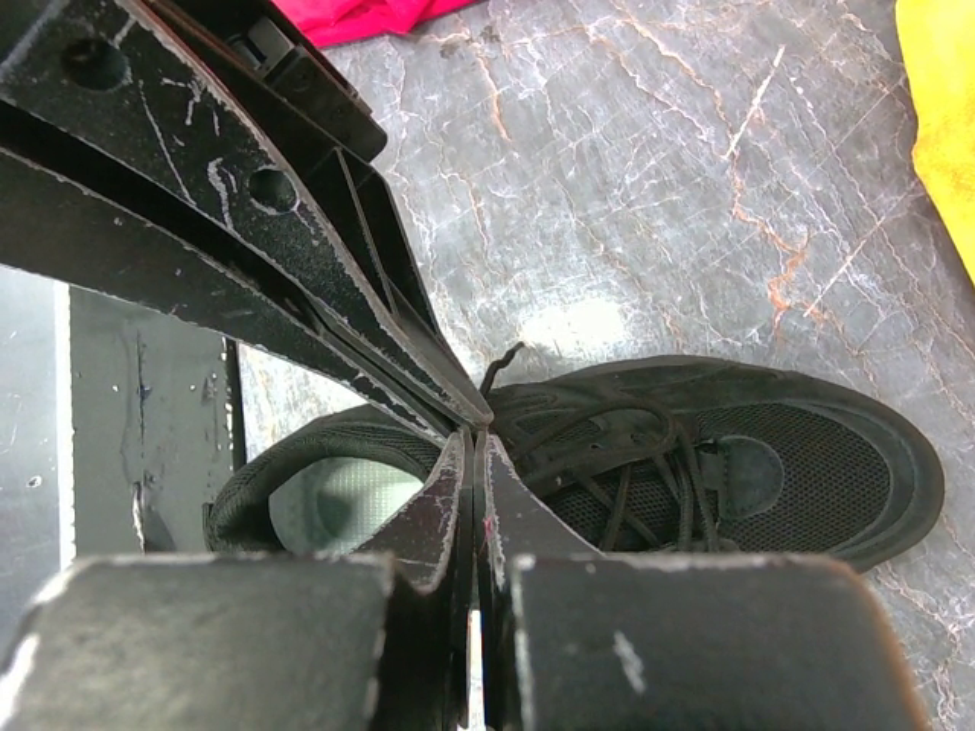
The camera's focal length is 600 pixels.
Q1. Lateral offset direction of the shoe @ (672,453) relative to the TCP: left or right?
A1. right

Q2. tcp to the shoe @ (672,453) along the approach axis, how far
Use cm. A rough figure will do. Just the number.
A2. 3

